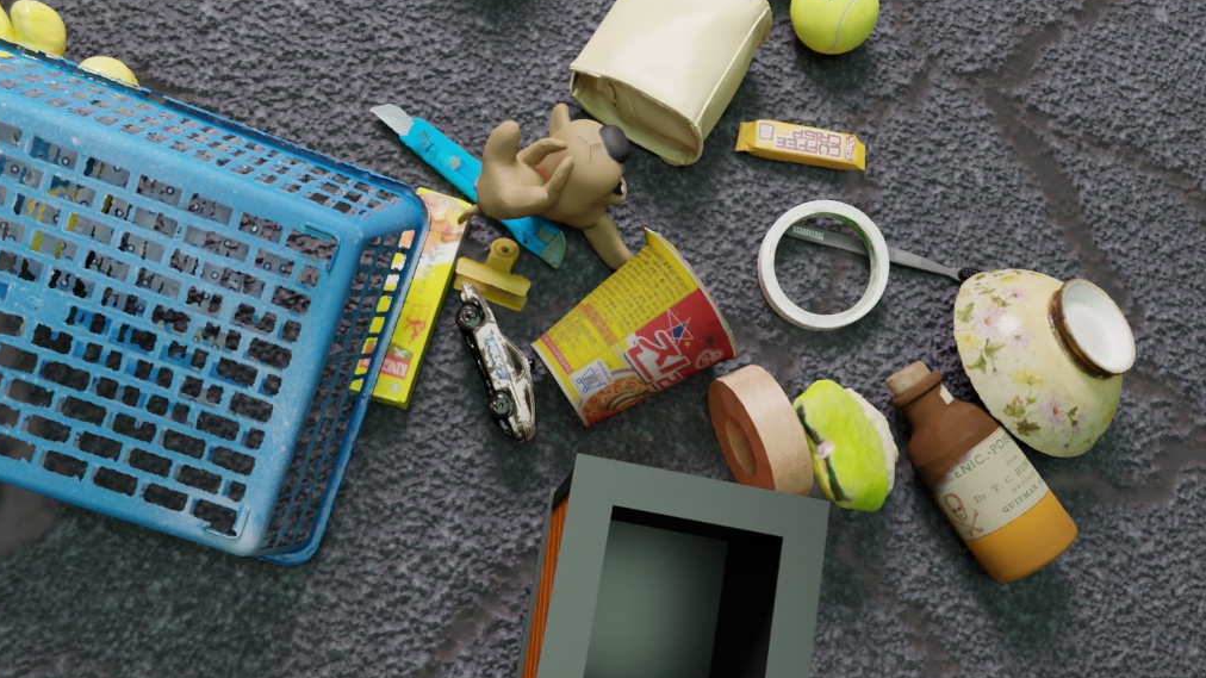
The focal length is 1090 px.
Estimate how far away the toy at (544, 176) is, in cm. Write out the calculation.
Endpoints: (482, 154), (625, 199)
Real span ≈ 10.1 cm
Span in pixels = √((625 - 482)² + (199 - 154)²) = 150 px
Depth = focal length · real span / span in pixels = 1090 · 10.1 / 150 = 73.4 cm
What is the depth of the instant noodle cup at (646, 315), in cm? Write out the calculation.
Endpoints: (557, 384), (703, 283)
Real span ≈ 11.8 cm
Span in pixels = √((703 - 557)² + (384 - 283)²) = 178 px
Depth = focal length · real span / span in pixels = 1090 · 11.8 / 178 = 72.3 cm
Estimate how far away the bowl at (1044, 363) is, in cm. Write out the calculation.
Endpoints: (1044, 273), (1044, 453)
Real span ≈ 12.5 cm
Span in pixels = 453 - 273 = 180 px
Depth = focal length · real span / span in pixels = 1090 · 12.5 / 180 = 75.7 cm
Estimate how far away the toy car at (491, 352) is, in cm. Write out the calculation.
Endpoints: (470, 282), (529, 440)
Real span ≈ 11.3 cm
Span in pixels = √((529 - 470)² + (440 - 282)²) = 169 px
Depth = focal length · real span / span in pixels = 1090 · 11.3 / 169 = 72.9 cm
